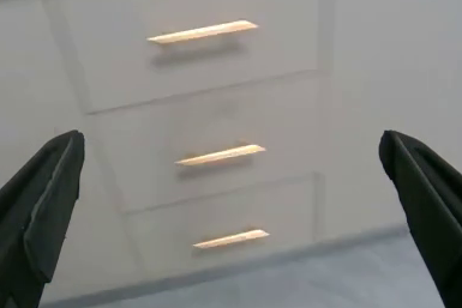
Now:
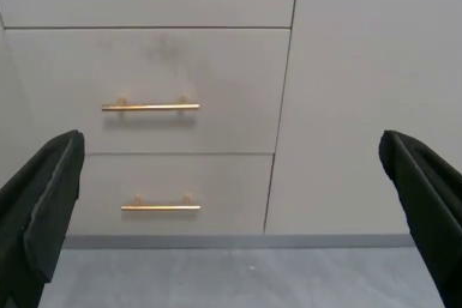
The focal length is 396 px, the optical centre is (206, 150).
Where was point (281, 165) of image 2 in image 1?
[324, 180]
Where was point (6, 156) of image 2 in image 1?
[89, 224]
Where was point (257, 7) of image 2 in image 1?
[295, 60]
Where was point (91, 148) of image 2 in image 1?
[167, 198]
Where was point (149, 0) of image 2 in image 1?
[210, 71]
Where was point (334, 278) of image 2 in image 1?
[383, 267]
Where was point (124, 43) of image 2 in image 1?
[191, 108]
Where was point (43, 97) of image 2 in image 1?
[123, 166]
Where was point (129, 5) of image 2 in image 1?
[194, 78]
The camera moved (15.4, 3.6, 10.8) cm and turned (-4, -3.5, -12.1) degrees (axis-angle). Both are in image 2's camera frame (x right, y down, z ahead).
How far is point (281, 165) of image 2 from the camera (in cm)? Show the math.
In image 1: (324, 180)
Lens distortion: small
With the camera's turn undone = (324, 180) rotated by (4, 3.5, 12.1) degrees = (344, 180)
Disparity in x = 344 - 281 = 63 px
Pixels from centre = 344 - 206 = 138 px
Depth = (focal length * move right - pixels from centre * move ahead) / disparity = (396 * 15.4 - 138 * 10.8) / 63 = (6098.4 - 1490.4) / 63 = 4608 / 63 = 73.1 cm
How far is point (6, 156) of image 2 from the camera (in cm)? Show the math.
In image 1: (89, 224)
Lens distortion: small
With the camera's turn undone = (89, 224) rotated by (4, 3.5, 12.1) degrees = (106, 172)
Disparity in x = 106 - 6 = 100 px
Pixels from centre = 106 - 206 = -100 px
Depth = (focal length * move right - pixels from centre * move ahead) / disparity = (396 * 15.4 - (-100) * 10.8) / 100 = (6098.4 - (-1080)) / 100 = 7178.4 / 100 = 71.8 cm
